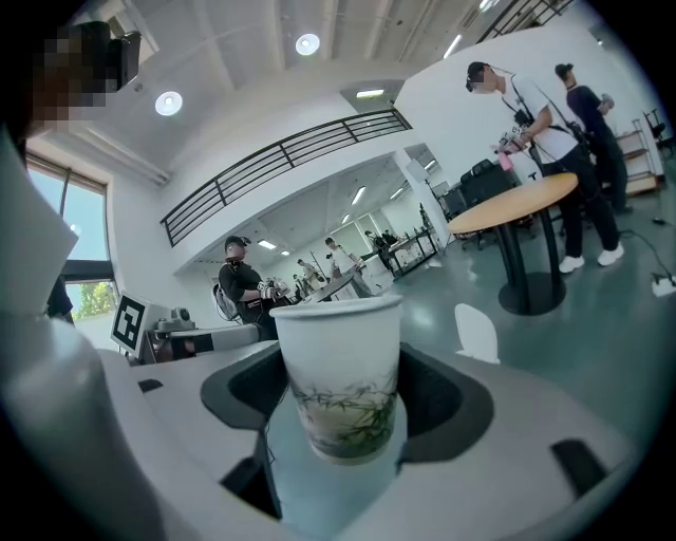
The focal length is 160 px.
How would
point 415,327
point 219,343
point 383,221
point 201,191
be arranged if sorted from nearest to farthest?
point 219,343 → point 415,327 → point 201,191 → point 383,221

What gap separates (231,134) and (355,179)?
3.17 metres

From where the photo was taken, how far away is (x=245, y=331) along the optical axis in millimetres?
157

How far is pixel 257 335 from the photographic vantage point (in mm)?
164

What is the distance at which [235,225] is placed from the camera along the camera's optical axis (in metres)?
2.49

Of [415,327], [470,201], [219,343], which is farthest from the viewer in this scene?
[470,201]

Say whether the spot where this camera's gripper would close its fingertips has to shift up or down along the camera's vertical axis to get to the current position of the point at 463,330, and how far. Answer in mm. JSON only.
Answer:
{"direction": "down", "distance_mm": 171}

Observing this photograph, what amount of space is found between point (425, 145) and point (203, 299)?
6507 millimetres

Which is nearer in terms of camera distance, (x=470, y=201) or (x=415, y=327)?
(x=415, y=327)

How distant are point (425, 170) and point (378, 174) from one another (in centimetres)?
237.7

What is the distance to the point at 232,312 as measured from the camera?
57.47 inches

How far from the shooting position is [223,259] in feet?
13.33

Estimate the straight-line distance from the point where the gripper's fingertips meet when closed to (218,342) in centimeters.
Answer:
12.7

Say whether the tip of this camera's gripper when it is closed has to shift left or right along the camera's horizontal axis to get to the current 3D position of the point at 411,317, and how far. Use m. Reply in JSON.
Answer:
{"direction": "right", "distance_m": 0.797}

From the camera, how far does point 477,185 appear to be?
180.0cm

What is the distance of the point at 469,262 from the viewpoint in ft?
5.99

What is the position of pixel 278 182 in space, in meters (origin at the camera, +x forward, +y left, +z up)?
(2.557, 1.082, 1.534)

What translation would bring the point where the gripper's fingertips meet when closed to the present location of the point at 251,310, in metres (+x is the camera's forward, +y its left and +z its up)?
(1.341, 0.858, -0.370)

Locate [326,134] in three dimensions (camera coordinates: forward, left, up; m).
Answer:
(2.819, 0.252, 2.847)

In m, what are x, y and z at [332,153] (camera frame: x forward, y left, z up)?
(2.668, 0.124, 2.185)

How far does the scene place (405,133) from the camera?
2863 mm

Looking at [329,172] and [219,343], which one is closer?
[219,343]

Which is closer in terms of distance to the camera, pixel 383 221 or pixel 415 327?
pixel 415 327

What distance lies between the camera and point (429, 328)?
127.7cm

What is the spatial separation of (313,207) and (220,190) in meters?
2.44

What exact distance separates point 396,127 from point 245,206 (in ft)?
13.05

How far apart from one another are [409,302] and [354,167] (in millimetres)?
2678
